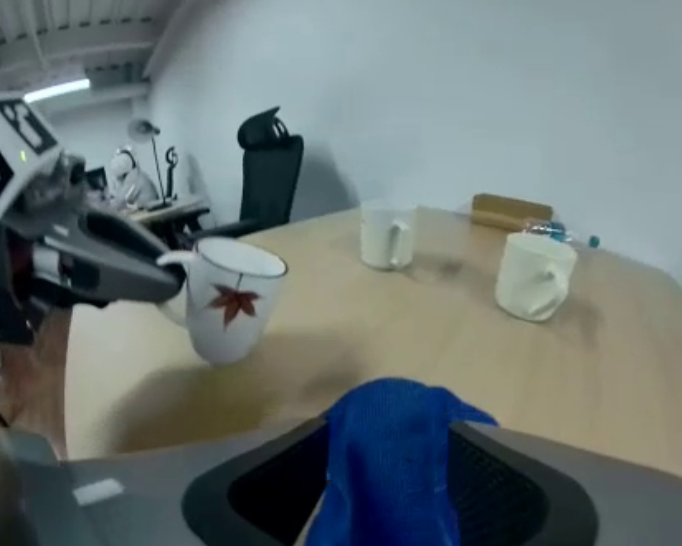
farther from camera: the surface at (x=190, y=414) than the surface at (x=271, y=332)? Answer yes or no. No.
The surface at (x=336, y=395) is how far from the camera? Approximately 179 mm.
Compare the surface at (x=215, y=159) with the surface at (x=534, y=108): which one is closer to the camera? The surface at (x=534, y=108) is the nearer one.
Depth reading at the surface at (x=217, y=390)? Roughly 192 mm from the viewpoint.
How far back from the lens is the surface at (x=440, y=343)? Maybe 222 mm.
